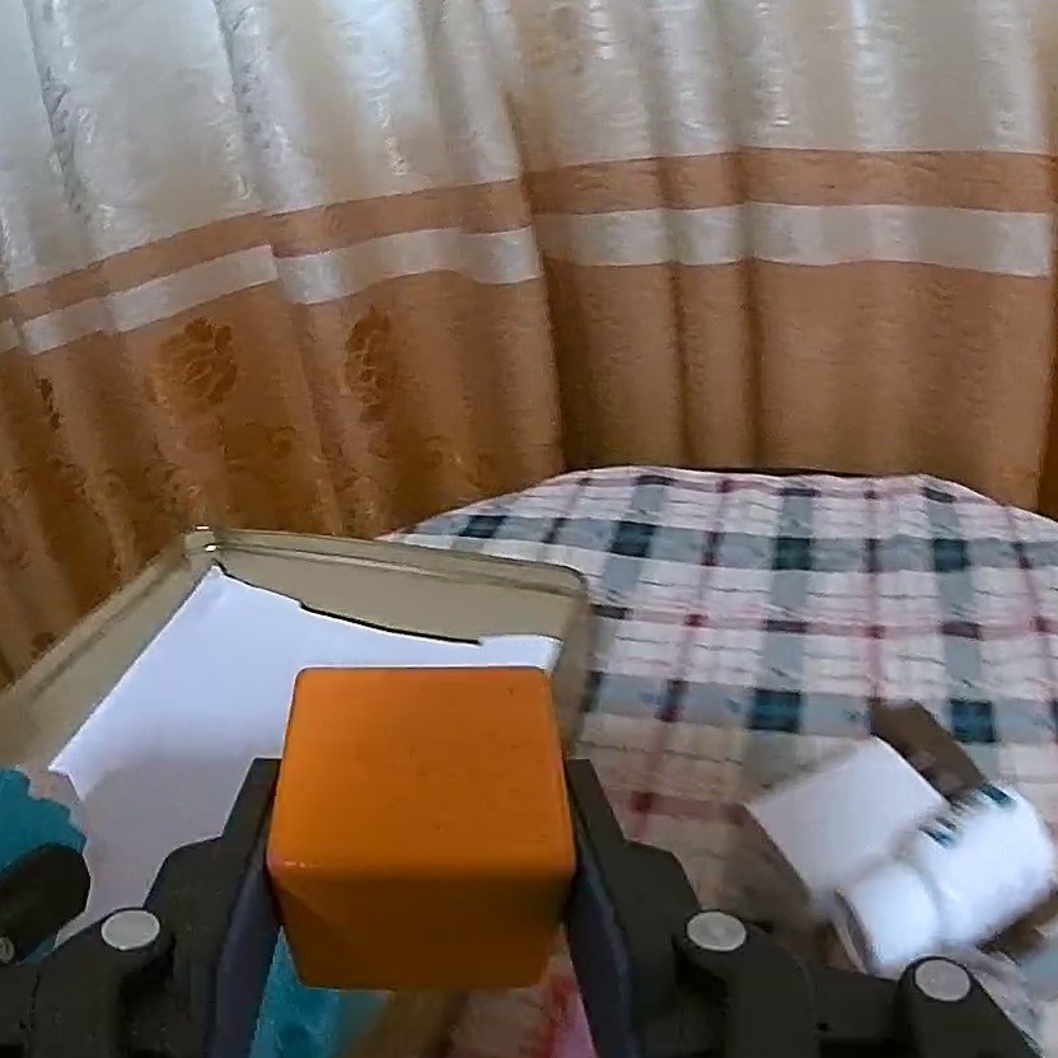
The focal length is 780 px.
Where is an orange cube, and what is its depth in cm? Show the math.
Position in the image: (417, 847)
Edge pixels: (270, 827), (571, 827)
Apparent span = 571 - 270 = 301 px
Real span ≈ 3.9 cm
Distance from the camera = focal length · real span / apparent span = 780 · 3.9 / 301 = 10.1 cm
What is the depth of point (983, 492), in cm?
36.7
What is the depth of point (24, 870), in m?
0.15
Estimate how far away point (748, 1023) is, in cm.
6.2
